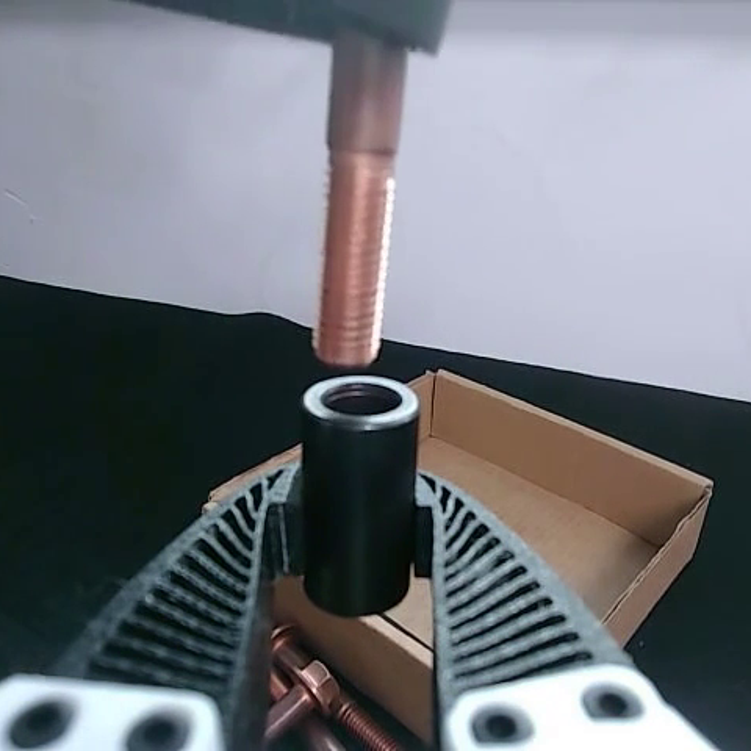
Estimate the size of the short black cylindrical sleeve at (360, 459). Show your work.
True size ≈ 4.2 cm
Edges: (360, 374), (360, 615)
Apparent size = 615 - 374 = 241 px
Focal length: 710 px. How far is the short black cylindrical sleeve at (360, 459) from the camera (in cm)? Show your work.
Depth = focal length × true size / apparent size = 710 × 4.2 / 241 = 12.4 cm
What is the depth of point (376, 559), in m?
0.120
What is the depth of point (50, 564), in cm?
34.8
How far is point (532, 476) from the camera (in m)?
0.373
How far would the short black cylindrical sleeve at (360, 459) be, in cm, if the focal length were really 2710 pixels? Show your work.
Depth = focal length × true size / apparent size = 2710 × 4.2 / 241 = 47.2 cm
